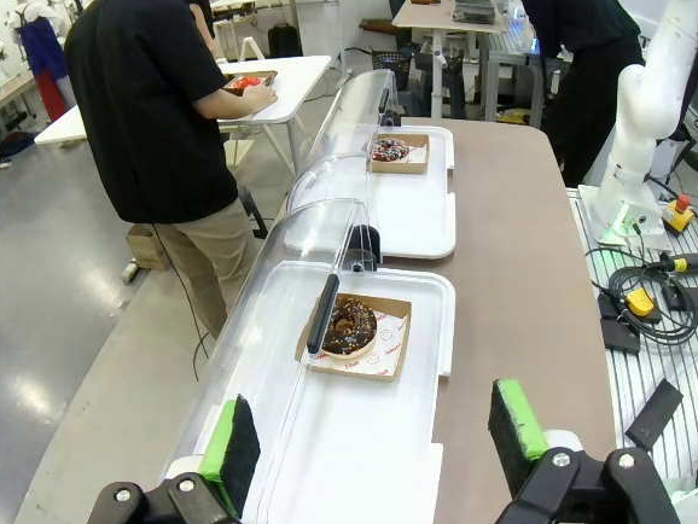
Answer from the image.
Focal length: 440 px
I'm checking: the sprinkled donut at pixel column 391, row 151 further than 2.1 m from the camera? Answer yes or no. no
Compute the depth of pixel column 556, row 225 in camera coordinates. From the lens, pixel column 556, row 225 is about 0.779 m away.
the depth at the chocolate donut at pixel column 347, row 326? The chocolate donut at pixel column 347, row 326 lies at roughly 0.606 m from the camera.
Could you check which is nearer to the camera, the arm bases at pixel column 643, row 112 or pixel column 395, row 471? Comparing how far the arm bases at pixel column 643, row 112 and pixel column 395, row 471 are from the camera, the nearer is pixel column 395, row 471.
